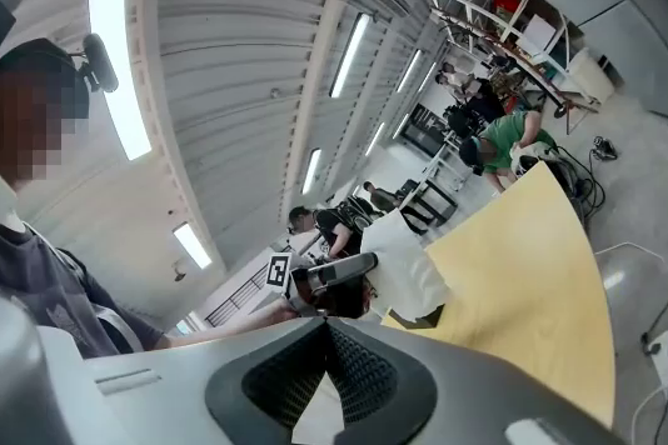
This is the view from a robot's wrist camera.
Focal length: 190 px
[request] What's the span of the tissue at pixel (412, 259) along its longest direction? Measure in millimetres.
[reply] 144 mm
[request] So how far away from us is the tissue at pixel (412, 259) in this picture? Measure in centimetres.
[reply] 22.8 cm
